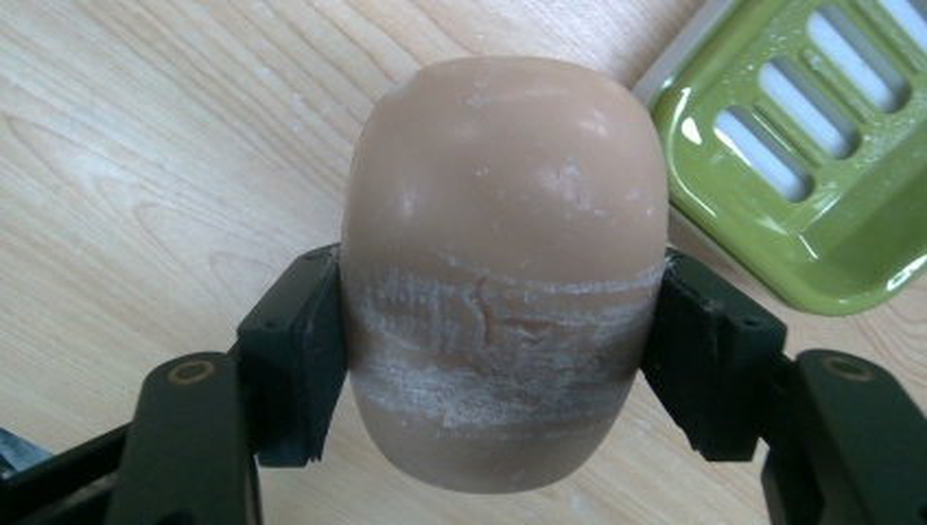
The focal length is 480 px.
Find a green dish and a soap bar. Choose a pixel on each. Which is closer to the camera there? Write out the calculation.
Green dish: pixel (790, 101), depth: about 14.4 cm
Soap bar: pixel (503, 230), depth: about 6.9 cm
Depths: 6.9 < 14.4
Closer: soap bar
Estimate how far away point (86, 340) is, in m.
0.186
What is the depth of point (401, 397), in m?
0.082
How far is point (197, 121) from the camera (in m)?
0.155
